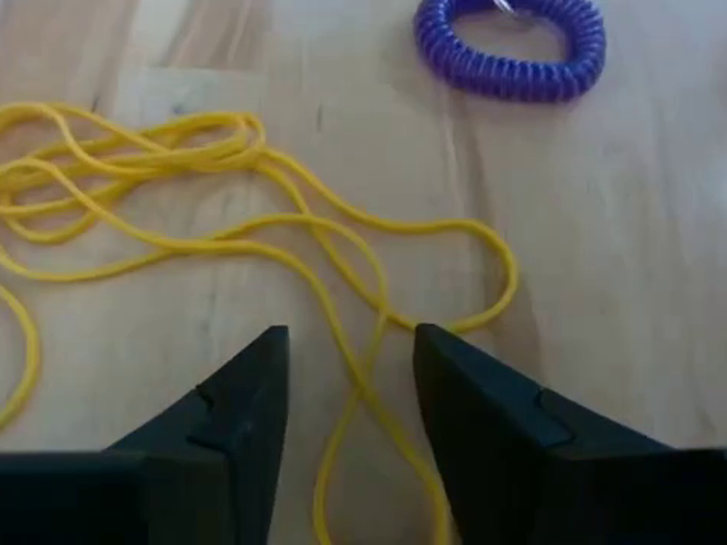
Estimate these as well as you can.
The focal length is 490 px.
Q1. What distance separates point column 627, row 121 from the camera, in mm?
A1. approximately 144 millimeters

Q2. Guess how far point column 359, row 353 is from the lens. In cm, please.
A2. approximately 11.0 centimeters

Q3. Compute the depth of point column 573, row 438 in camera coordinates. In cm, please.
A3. approximately 6.5 centimeters

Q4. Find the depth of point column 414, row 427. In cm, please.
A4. approximately 10.5 centimeters

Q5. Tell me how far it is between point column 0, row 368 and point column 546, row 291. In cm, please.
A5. approximately 12.4 centimeters

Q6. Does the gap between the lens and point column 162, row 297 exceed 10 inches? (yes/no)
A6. no

